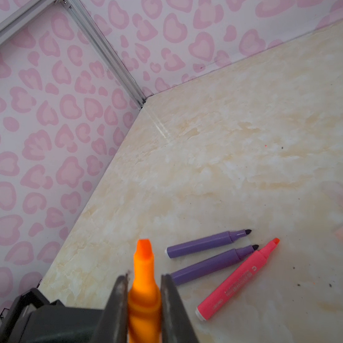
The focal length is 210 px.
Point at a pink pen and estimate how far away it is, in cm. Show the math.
Pixel: (237, 280)
Opposite edges: (199, 317), (278, 239)
Size in the image = sqrt((278 - 199)^2 + (317 - 239)^2) = 111 px
Physical size: about 12.2 cm
Distance from the camera = focal length * physical size / size in the image = 210 * 12.2 / 111 = 23.1 cm
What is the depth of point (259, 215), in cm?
27.3
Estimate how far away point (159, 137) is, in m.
0.540
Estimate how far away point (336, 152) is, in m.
0.261
